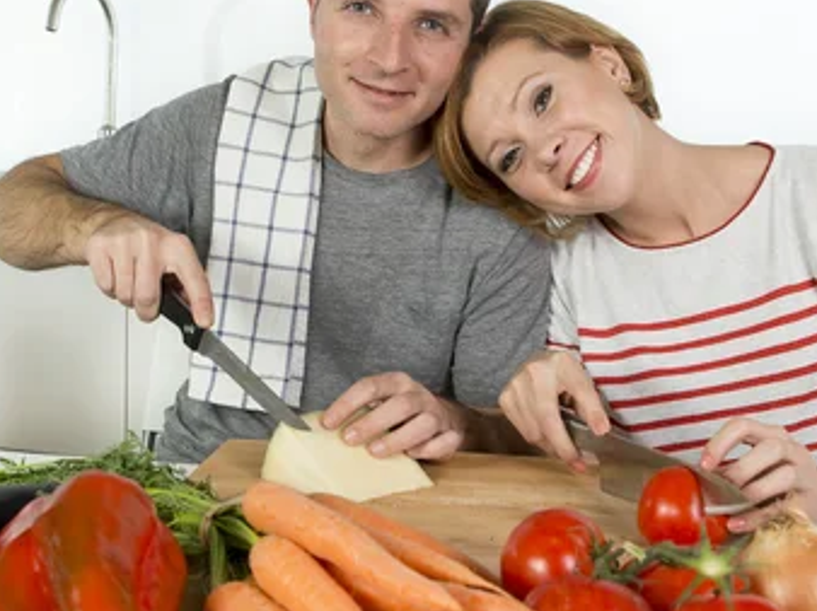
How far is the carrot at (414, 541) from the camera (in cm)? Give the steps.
Edge pixels: (312, 496), (498, 593)
Physical size ≈ 15.5 cm
Size in the image = √((498 - 312)² + (593 - 496)²) = 210 px
Focal length ≈ 1240 px
Distance = focal length × physical size / size in the image = 1240 × 15.5 / 210 = 91.5 cm
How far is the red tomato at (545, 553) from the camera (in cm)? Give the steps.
Edge pixels: (500, 554), (596, 553)
Physical size ≈ 6.7 cm
Size in the image = √((596 - 500)² + (554 - 553)²) = 96 px
Distance = focal length × physical size / size in the image = 1240 × 6.7 / 96 = 86.5 cm
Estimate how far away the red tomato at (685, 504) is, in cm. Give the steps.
Edge pixels: (636, 518), (727, 518)
Physical size ≈ 7.4 cm
Size in the image = 727 - 636 = 91 px
Distance = focal length × physical size / size in the image = 1240 × 7.4 / 91 = 100.8 cm
